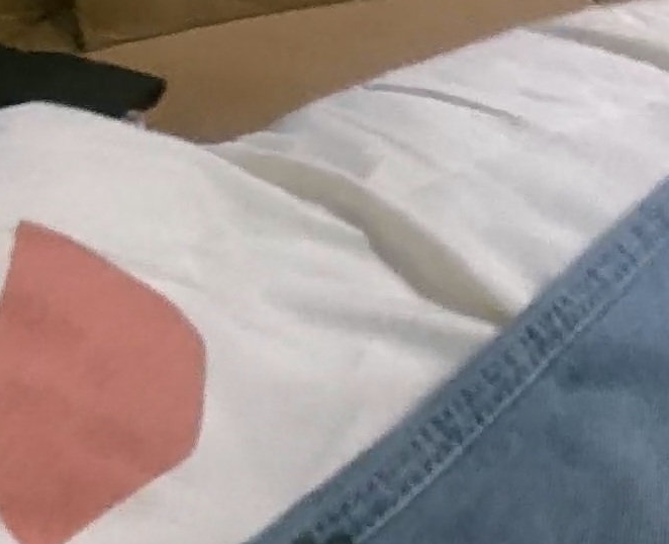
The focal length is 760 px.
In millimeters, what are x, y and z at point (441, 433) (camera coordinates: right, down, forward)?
(23, 34, 156)

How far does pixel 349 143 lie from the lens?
0.239 meters

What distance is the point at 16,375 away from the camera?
0.135 metres

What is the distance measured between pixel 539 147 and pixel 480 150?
0.065 feet

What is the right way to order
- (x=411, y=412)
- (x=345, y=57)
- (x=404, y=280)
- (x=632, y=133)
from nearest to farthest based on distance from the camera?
(x=411, y=412), (x=404, y=280), (x=632, y=133), (x=345, y=57)

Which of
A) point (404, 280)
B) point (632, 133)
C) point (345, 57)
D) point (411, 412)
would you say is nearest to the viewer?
point (411, 412)

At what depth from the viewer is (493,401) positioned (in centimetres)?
16.2

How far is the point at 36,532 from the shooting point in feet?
0.393

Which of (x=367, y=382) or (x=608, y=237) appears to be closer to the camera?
(x=367, y=382)

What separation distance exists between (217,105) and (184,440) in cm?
20.8

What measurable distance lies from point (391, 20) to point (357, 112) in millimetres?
132

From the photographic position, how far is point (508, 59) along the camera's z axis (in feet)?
0.918

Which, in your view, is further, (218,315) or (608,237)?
(608,237)

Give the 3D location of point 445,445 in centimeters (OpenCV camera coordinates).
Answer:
(2.4, 3.7, 15.5)

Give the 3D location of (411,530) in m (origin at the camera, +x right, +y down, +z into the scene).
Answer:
(0.016, 0.052, 0.144)

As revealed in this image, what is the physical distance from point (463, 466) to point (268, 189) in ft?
0.291

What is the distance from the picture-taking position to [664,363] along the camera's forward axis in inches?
6.66

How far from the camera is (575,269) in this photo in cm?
18.9

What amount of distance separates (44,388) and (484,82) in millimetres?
195

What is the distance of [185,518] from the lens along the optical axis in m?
0.130

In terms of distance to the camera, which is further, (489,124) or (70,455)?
(489,124)

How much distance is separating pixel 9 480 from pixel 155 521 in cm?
2.8

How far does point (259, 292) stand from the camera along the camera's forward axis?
0.554ft
